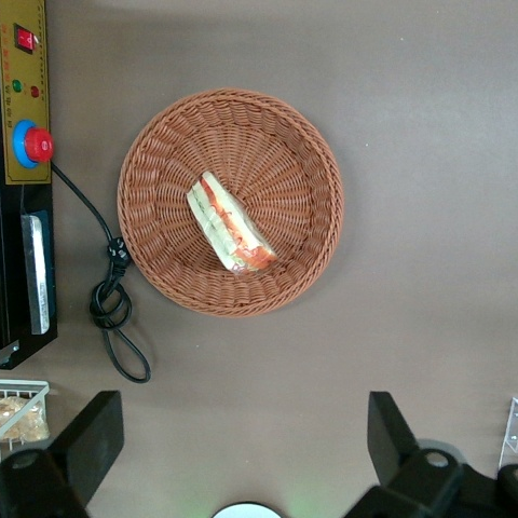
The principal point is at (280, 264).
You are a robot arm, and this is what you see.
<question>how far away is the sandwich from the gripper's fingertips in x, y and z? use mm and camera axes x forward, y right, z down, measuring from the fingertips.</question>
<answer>338, -49, -102</answer>
